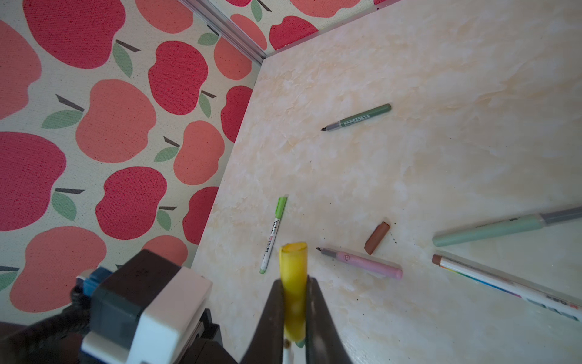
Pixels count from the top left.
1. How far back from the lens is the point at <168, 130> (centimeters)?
Its depth is about 56.7 centimeters.
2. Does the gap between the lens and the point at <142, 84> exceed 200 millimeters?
yep
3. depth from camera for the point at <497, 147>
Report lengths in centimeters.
I'd say 20.8 centimeters.
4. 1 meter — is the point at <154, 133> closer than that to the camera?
yep
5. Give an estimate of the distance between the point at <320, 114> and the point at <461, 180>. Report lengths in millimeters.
The distance is about 251 millimeters.
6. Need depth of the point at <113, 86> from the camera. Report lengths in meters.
Around 0.481 meters.
